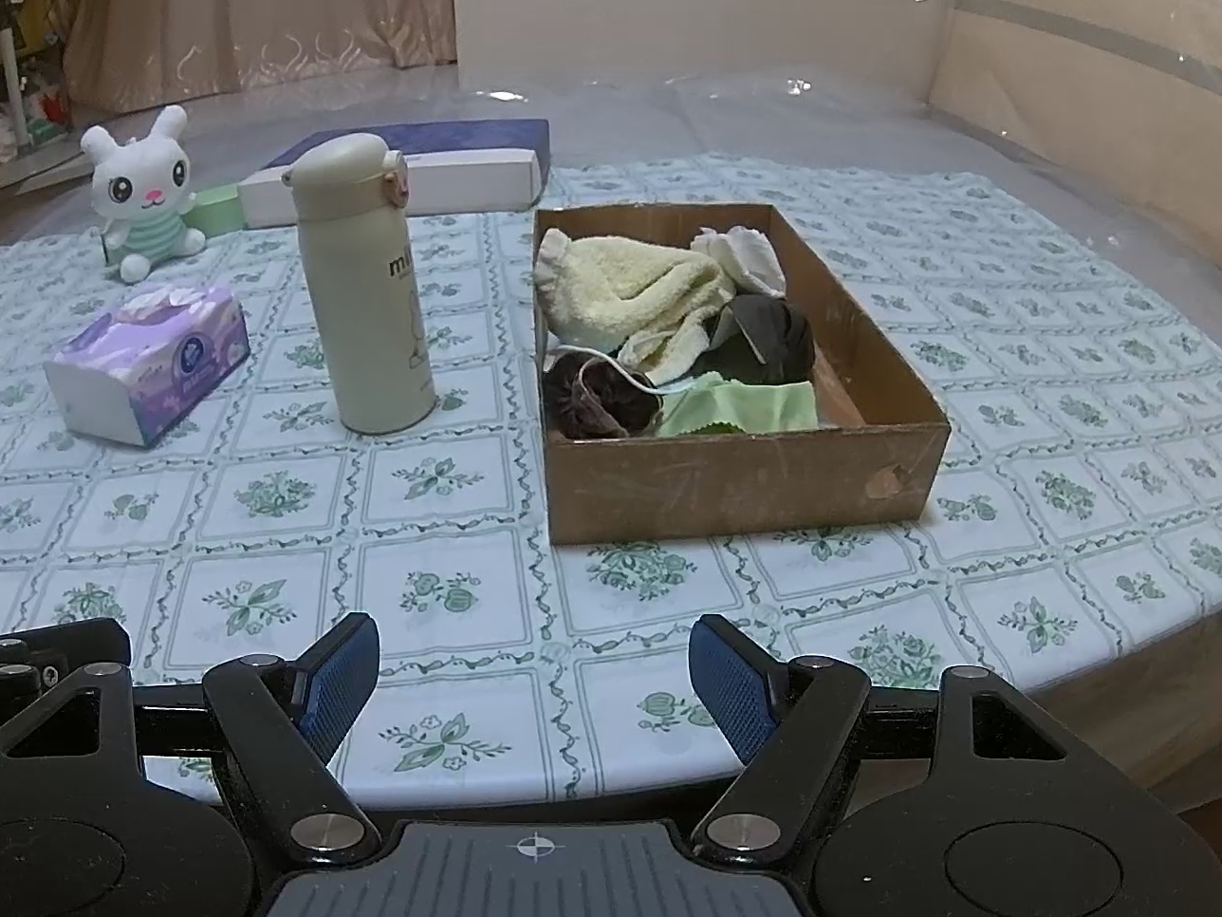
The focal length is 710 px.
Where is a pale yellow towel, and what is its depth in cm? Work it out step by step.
Location: (633, 299)
Endpoints: (538, 255), (703, 329)
Size in pixels = sqrt((703 - 538)^2 + (329 - 255)^2) = 181 px
Real size: about 11.8 cm
Distance = focal length * real size / size in pixels = 710 * 11.8 / 181 = 46.3 cm
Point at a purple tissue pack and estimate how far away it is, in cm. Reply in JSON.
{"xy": [158, 351], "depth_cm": 44.3}
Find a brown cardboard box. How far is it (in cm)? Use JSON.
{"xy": [865, 471], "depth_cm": 33.8}
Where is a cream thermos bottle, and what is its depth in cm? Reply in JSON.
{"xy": [348, 183], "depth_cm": 36.4}
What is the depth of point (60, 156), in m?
1.49
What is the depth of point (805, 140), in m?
1.05
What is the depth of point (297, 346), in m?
0.56
